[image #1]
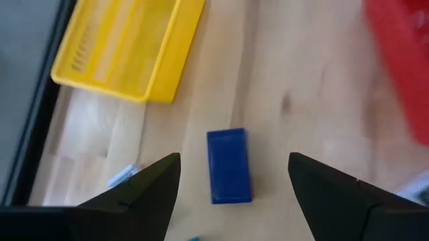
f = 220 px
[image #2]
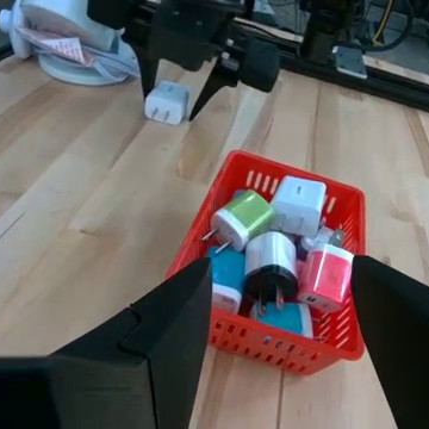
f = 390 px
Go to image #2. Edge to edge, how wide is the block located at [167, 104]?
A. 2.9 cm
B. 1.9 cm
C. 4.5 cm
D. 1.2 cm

C

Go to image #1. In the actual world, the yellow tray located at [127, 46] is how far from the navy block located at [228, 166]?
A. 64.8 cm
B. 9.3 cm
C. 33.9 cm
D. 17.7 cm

D

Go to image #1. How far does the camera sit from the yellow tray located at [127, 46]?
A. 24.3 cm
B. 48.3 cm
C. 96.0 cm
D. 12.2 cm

A

